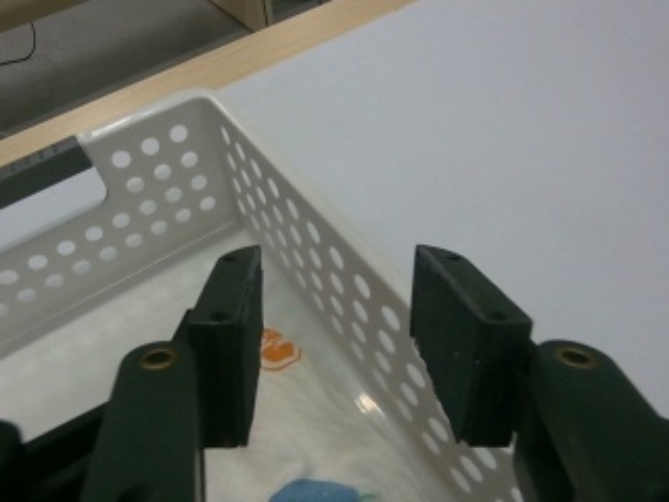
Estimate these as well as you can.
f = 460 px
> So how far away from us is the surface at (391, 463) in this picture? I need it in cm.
~18.6 cm
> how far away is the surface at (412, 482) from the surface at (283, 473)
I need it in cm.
~5.2 cm
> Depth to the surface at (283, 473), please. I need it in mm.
~185 mm
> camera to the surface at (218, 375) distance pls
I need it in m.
~0.074 m
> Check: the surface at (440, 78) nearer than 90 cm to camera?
Yes
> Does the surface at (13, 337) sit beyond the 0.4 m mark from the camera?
No
